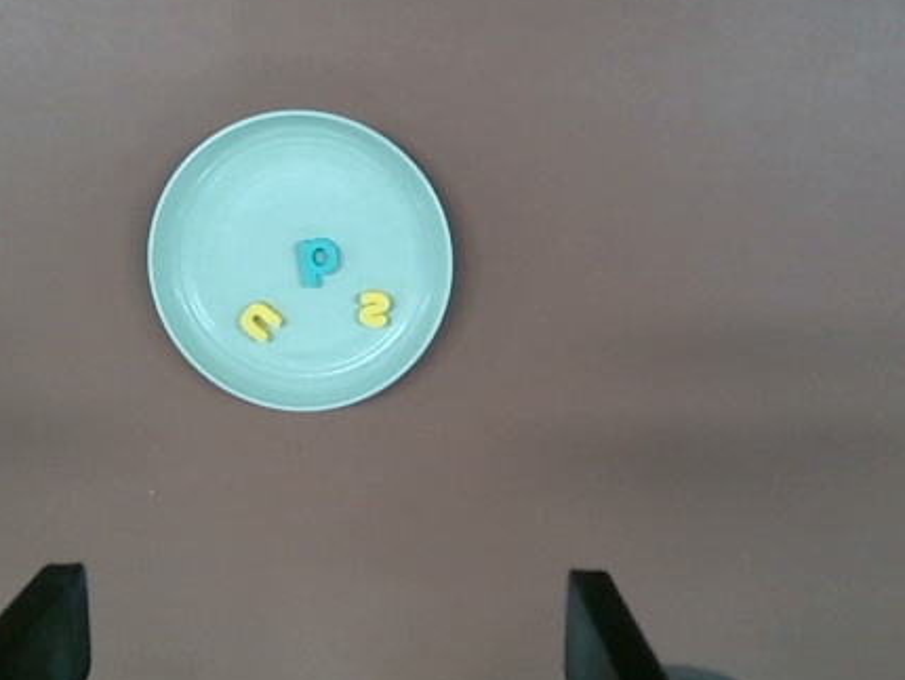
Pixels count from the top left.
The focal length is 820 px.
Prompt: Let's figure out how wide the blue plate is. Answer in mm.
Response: 198

